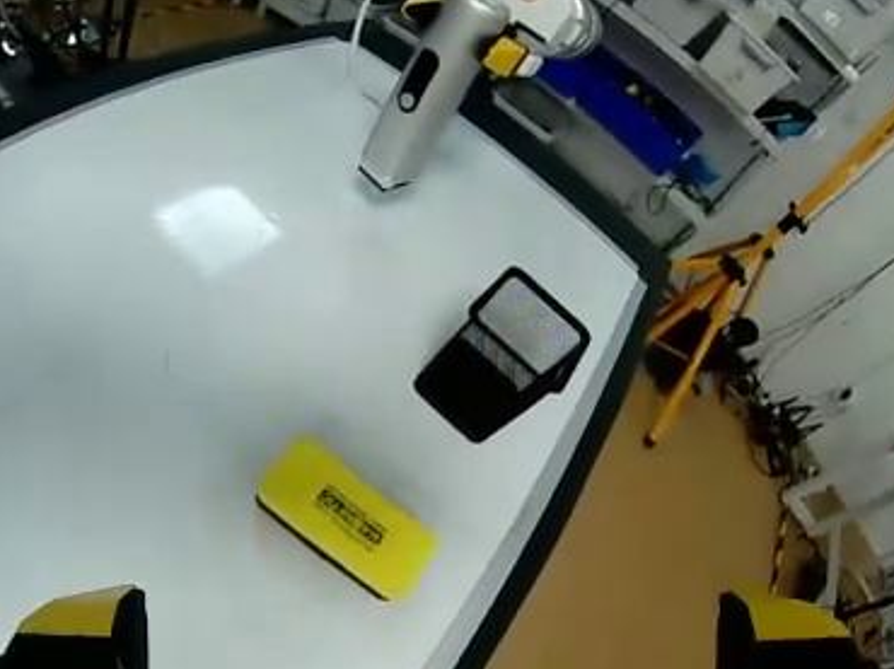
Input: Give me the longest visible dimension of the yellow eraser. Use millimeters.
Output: approx. 108 mm
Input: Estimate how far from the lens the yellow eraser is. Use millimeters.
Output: approx. 289 mm
